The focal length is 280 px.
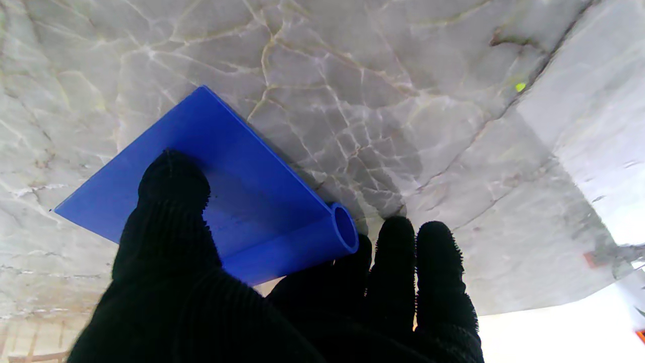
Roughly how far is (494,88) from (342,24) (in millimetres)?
60

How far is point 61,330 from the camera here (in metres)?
0.314

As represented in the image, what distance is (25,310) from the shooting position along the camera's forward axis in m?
0.250

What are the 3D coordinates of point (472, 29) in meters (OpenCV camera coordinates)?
(0.046, -0.046, 0.080)

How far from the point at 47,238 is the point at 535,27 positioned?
0.241 metres

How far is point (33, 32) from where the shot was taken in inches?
2.82

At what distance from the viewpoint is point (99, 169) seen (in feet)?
0.374

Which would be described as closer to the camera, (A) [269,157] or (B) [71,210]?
(A) [269,157]

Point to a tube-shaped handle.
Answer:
(297, 242)

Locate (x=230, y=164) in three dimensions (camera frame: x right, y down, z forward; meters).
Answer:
(-0.032, -0.008, 0.105)

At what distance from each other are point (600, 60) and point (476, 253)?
16.2cm

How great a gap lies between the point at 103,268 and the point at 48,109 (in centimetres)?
14.1

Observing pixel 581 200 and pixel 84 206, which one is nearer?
pixel 84 206

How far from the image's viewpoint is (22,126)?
9.5cm

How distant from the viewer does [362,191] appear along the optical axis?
0.458 ft

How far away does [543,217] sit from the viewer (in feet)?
0.579

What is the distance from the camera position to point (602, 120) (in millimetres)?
112

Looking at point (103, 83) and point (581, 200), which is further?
point (581, 200)
